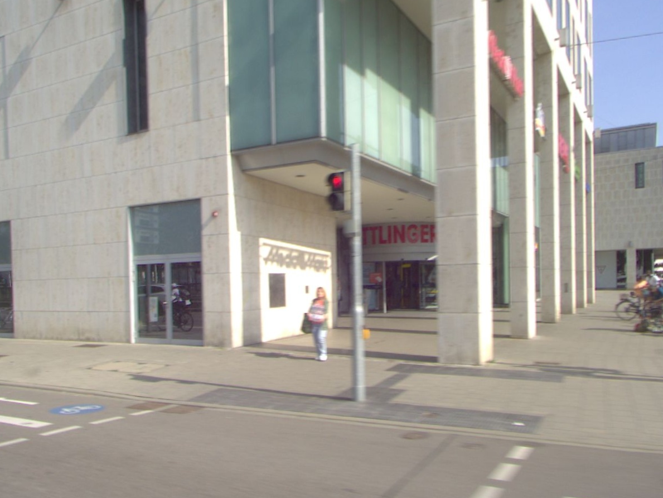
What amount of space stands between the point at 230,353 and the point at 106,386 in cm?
350

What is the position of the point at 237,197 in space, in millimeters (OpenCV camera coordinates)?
(-2343, -1207, 13572)

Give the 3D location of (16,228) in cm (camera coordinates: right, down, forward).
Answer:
(-977, -61, 1663)

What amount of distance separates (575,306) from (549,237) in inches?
412

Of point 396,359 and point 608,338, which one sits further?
point 608,338

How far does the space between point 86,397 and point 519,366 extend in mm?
7878

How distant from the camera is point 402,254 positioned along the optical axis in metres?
26.2

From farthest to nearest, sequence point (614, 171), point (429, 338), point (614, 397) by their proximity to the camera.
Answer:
point (614, 171) → point (429, 338) → point (614, 397)

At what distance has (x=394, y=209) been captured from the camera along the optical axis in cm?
2117

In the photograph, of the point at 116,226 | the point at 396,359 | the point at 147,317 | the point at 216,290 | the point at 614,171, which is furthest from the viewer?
the point at 614,171

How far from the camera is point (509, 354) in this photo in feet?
40.5

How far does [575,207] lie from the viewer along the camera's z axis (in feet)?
94.2

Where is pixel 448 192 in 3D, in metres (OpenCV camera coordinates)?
(2.28, -1.05, 10.93)

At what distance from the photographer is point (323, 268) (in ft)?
58.1

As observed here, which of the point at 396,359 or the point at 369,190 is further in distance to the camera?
the point at 369,190

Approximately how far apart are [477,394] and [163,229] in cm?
930

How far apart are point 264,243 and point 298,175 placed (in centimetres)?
196

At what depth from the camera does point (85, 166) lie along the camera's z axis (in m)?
15.4

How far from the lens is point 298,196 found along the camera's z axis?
1648 cm

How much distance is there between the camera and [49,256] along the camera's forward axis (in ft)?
52.2

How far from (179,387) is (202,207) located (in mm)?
5534

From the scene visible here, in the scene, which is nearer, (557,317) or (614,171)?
(557,317)

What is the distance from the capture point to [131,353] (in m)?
12.9
